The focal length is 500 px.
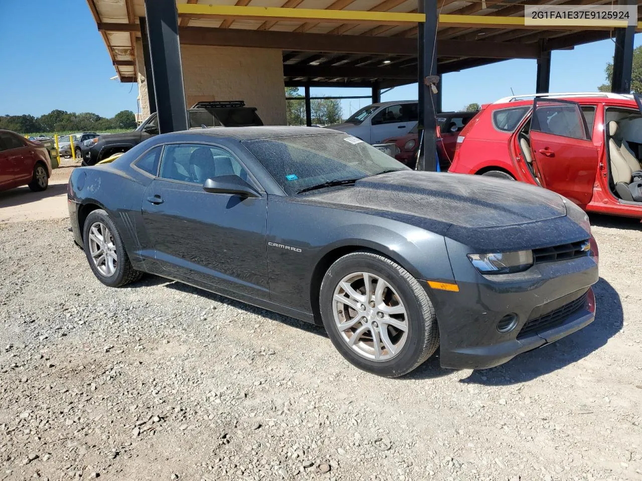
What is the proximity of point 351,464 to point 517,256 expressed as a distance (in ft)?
4.46

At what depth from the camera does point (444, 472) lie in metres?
2.13

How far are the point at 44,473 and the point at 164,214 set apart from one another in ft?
7.04

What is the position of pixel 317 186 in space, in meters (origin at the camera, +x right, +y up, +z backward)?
(-0.02, 0.38, -3.47)

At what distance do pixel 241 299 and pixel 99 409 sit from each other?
3.91 ft

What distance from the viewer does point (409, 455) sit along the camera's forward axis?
2250 mm

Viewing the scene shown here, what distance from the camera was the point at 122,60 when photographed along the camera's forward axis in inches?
816

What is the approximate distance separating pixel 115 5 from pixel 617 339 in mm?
12097

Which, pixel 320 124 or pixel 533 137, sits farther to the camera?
pixel 320 124

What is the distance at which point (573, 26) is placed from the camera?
11555mm

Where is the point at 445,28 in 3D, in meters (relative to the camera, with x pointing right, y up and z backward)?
(3.90, 6.66, -15.59)

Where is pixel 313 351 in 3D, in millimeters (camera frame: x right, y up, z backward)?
(-48, -735, -3268)

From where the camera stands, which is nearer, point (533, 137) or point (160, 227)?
point (160, 227)

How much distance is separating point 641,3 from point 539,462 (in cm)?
1533

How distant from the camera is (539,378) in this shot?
2838mm

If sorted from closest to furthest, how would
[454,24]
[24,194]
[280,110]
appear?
[454,24] < [24,194] < [280,110]

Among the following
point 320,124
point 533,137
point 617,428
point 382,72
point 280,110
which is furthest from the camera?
point 320,124

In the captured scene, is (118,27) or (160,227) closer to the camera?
(160,227)

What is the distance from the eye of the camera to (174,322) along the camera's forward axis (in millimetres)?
3832

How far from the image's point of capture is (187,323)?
379cm

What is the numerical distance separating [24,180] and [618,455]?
12.5 meters

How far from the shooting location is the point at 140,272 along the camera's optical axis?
4.64 m

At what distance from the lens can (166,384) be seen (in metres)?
2.92
